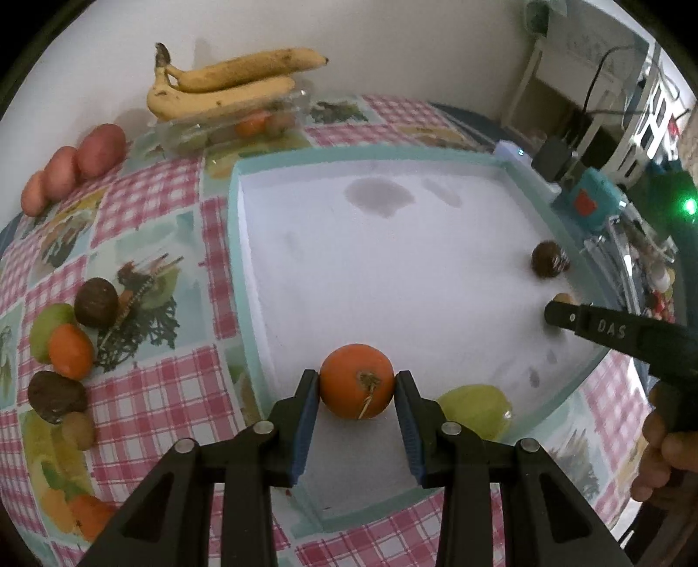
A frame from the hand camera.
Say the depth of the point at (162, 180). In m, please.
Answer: 0.195 meters
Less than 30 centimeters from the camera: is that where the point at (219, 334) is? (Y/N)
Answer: Y
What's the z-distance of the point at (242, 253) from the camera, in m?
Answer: 0.153 meters
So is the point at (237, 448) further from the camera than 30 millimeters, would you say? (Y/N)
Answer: Y
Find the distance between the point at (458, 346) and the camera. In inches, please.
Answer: 6.2 inches
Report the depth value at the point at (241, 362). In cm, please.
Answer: 13.9 centimeters
